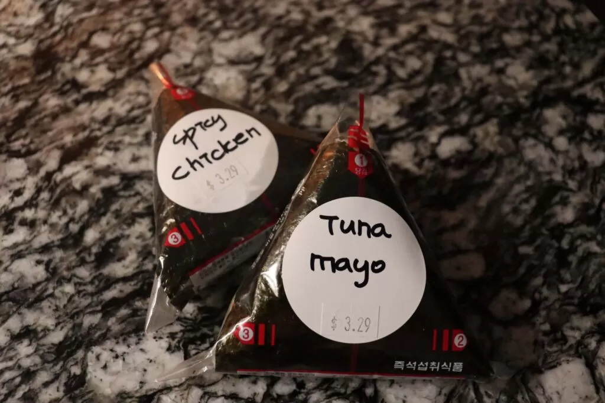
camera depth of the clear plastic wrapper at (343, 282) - 266 millimetres
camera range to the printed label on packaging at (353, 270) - 267 millimetres
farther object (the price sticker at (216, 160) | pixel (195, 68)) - pixel (195, 68)
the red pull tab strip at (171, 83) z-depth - 327 millimetres
